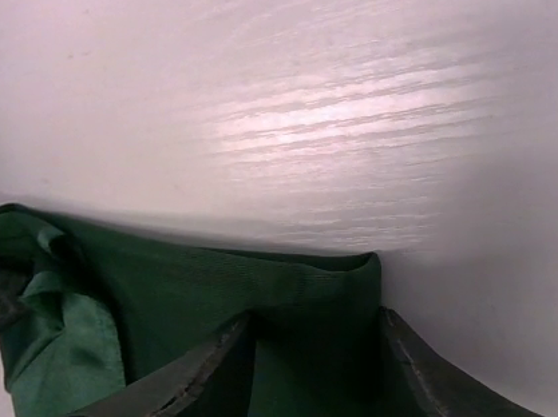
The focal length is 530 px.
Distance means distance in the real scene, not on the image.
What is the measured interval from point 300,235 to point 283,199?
0.011 m

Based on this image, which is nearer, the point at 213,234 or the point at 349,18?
the point at 349,18

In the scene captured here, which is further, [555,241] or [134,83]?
[134,83]

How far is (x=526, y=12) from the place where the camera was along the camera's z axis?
0.110 m

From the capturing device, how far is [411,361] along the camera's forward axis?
0.098 meters

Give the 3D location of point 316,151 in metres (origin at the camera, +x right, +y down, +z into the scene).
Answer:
(0.010, -0.015, 0.143)

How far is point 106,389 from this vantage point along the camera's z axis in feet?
0.654

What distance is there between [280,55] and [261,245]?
2.12 inches

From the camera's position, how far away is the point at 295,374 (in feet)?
0.503

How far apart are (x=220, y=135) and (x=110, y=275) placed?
6.9 centimetres

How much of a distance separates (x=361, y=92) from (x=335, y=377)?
0.078 m

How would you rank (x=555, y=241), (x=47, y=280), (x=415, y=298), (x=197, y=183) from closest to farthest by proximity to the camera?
(x=555, y=241) < (x=415, y=298) < (x=197, y=183) < (x=47, y=280)

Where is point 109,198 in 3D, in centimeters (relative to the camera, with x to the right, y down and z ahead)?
(-5.8, -0.3, 18.8)

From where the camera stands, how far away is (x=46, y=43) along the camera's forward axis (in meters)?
0.185

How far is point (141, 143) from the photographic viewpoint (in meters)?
0.174

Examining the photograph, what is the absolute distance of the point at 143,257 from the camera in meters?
0.178

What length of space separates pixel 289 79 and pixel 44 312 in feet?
0.410

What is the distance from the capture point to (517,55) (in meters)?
0.113

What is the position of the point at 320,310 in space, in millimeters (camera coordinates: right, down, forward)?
(11, 28, 141)

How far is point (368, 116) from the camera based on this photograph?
134 millimetres

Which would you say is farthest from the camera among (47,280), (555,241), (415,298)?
(47,280)

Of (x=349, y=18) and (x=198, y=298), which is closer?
(x=349, y=18)

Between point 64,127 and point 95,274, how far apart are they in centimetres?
5.2
